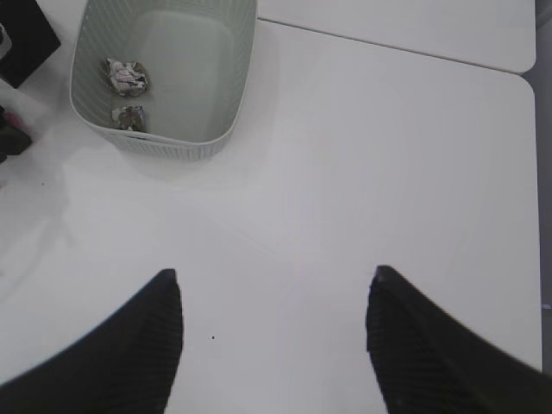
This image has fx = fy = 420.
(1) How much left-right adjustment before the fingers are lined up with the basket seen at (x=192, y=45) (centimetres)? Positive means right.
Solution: -8.7
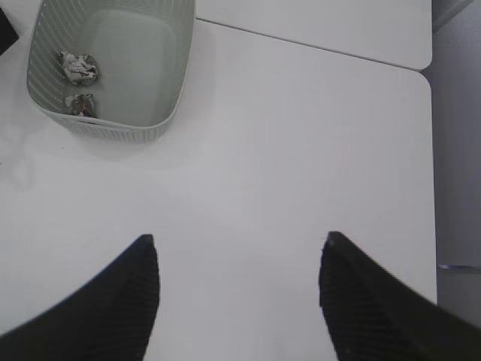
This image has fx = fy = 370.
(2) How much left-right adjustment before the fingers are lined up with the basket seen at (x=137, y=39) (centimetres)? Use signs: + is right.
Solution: -12.6
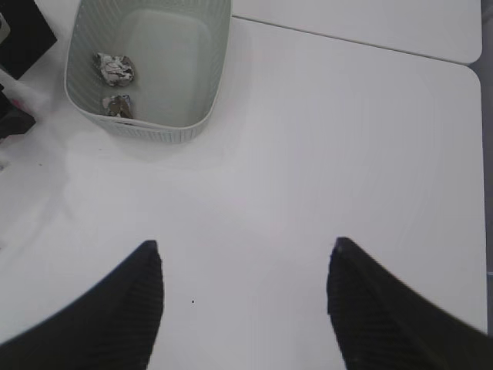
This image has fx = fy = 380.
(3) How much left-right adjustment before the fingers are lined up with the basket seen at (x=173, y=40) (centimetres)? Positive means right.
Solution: -8.5
